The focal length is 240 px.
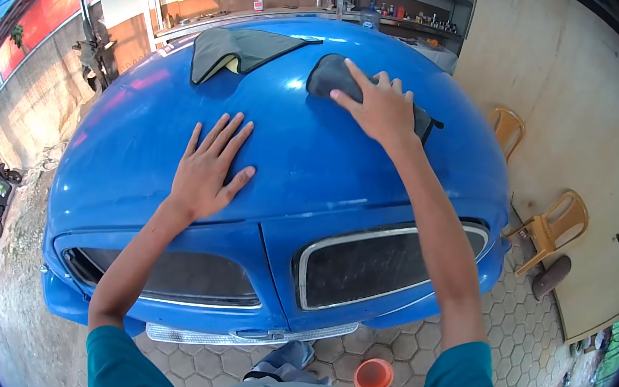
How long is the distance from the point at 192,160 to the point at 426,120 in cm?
37.9

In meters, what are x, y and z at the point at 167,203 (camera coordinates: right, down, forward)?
(-0.197, 0.015, 0.282)

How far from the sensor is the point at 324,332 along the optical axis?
44.32 inches

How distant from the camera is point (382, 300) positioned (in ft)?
2.21

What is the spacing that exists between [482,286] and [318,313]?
969 millimetres

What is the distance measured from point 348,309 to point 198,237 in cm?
52.2

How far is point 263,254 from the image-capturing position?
0.38 metres

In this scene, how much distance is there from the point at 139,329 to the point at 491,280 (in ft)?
7.27

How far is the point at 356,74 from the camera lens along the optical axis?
344mm

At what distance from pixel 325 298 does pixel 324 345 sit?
97.7 centimetres

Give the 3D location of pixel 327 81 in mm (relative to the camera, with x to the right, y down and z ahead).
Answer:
(29, -182, 351)

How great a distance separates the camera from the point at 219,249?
1.175ft

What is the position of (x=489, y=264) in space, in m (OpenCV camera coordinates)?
(0.943, 0.369, 0.913)

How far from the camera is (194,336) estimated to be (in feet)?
3.42

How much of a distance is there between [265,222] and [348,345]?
4.355 feet

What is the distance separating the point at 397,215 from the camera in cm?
39.2

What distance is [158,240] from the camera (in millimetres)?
267

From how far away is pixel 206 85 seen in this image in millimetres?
374
